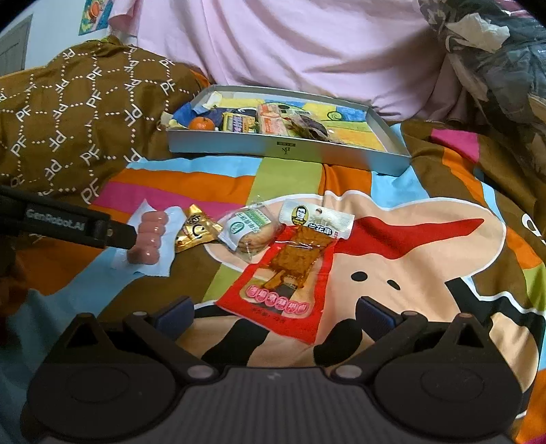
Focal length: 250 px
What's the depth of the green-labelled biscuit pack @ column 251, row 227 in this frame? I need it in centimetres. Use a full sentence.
From where the picture was taken, the green-labelled biscuit pack @ column 251, row 227 is about 24.7cm away.
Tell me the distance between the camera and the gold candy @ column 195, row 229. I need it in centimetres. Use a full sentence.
From the look of it, the gold candy @ column 195, row 229 is 25.8cm from the camera.
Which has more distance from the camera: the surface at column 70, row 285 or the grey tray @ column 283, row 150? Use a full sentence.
For the grey tray @ column 283, row 150 versus the surface at column 70, row 285, the deeper object is the grey tray @ column 283, row 150.
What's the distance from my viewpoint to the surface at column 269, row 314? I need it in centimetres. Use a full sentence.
The camera is separated from the surface at column 269, row 314 by 18.8cm.
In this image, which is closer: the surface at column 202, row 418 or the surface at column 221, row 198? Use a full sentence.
Of the surface at column 202, row 418 and the surface at column 221, row 198, the one in front from the camera's view is the surface at column 202, row 418.
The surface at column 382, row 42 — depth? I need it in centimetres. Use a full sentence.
The distance from the camera to the surface at column 382, row 42 is 40.4cm.
